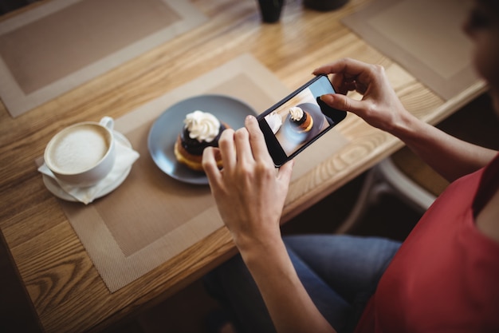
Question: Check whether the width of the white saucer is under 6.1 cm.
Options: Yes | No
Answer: No

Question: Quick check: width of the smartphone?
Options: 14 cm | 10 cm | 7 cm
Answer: 7 cm

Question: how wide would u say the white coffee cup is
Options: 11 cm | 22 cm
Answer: 11 cm

